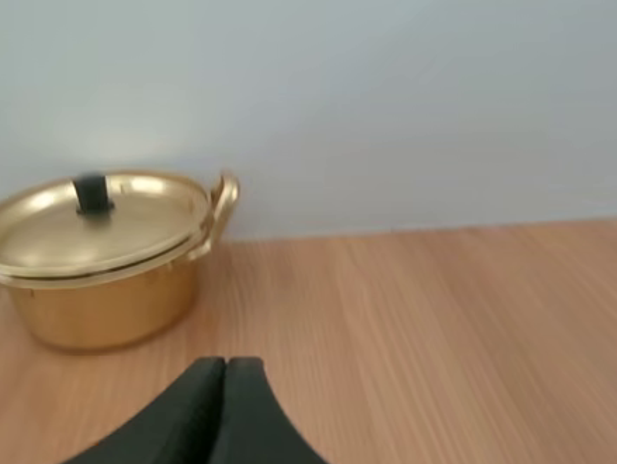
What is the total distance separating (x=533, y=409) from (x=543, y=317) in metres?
0.097

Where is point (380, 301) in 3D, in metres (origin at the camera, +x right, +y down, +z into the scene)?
(0.054, 0.053, 0.417)

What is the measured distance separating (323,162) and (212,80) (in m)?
0.116

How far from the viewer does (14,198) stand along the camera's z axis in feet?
1.336

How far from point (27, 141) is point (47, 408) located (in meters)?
0.239

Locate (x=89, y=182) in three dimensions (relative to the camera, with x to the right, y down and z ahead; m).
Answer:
(-0.153, -0.035, 0.376)

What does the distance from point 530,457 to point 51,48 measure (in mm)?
434

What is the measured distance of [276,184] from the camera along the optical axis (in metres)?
0.487

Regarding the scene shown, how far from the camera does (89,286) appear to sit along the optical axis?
1.074ft

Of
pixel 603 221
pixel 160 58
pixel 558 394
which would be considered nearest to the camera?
pixel 558 394

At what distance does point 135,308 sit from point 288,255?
16.3cm

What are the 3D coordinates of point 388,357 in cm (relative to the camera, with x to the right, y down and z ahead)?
(5.2, 8.2, 35.9)

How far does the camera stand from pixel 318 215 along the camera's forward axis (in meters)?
0.504

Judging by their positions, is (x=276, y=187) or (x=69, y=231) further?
(x=276, y=187)

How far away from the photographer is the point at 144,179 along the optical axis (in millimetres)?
441

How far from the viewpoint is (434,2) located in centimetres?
42.9

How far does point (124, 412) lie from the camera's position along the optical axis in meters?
0.319

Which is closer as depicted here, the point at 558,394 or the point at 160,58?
the point at 558,394

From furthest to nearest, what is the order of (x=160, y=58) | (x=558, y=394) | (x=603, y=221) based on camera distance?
(x=603, y=221) → (x=160, y=58) → (x=558, y=394)

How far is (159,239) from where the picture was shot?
35.8cm

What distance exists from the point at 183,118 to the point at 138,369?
21.0 cm

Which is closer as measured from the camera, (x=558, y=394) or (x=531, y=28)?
(x=558, y=394)

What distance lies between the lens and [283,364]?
0.354 m
